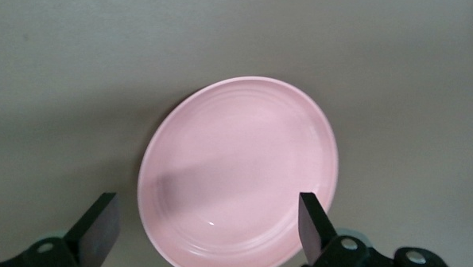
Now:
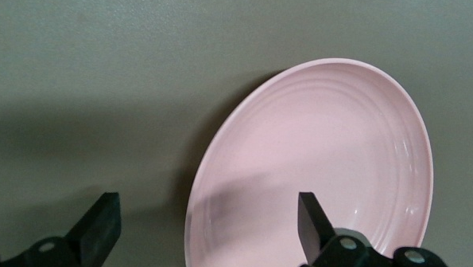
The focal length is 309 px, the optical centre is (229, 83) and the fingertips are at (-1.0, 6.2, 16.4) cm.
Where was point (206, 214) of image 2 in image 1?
[158, 190]
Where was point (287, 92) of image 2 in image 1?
[211, 102]
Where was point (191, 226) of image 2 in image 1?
[143, 199]
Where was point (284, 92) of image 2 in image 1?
[209, 101]
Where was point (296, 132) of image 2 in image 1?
[224, 129]
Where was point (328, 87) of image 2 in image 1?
[246, 94]
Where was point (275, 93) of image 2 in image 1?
[202, 103]
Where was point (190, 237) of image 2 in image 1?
[143, 206]
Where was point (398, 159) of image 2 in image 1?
[311, 143]
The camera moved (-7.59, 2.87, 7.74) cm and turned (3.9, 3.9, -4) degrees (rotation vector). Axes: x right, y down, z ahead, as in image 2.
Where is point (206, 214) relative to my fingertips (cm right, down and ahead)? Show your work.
In image 1: (158, 190)
Lens distortion: small
With the camera's turn undone = (158, 190) rotated by (-3.9, -3.9, 4) degrees = (125, 210)
Shift in x = 125 - 206 = -81 px
Pixels from centre = 125 - 229 = -104 px
Depth = (focal length * move right - pixels from centre * move ahead) / shift = (309 * (-7.59) - (-104) * 7.74) / (-81) = (-2345.31 - (-804.96)) / (-81) = -1540.35 / (-81) = 19.0 cm
Right of the camera = (x - centre x) * depth / focal length = (206 - 229) * 19.0 / 309 = -1.4 cm
Down from the camera = (y - centre y) * depth / focal length = (214 - 83) * 19.0 / 309 = 8.1 cm
From the fingertips = (right, down, depth) - fingertips = (-1.4, 8.1, 19.0) - (-1.0, 6.2, 16.4) = (-0.4, 1.9, 2.6) cm
Between the fingers? no
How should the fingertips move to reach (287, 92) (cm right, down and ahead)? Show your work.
In image 1: (211, 102)
Lens distortion: small
With the camera's turn undone = (211, 102) rotated by (-3.9, -3.9, 4) degrees = (188, 121)
Shift in x = 188 - 287 = -99 px
Pixels from centre = 188 - 229 = -41 px
Depth = (focal length * move right - pixels from centre * move ahead) / shift = (309 * (-7.59) - (-41) * 7.74) / (-99) = (-2345.31 - (-317.34)) / (-99) = -2027.97 / (-99) = 20.5 cm
Right of the camera = (x - centre x) * depth / focal length = (287 - 229) * 20.5 / 309 = 3.8 cm
Down from the camera = (y - centre y) * depth / focal length = (92 - 83) * 20.5 / 309 = 0.6 cm
From the fingertips = (right, down, depth) - fingertips = (3.8, 0.6, 20.5) - (-1.0, 6.2, 16.4) = (4.8, -5.6, 4.1) cm
Between the fingers? no
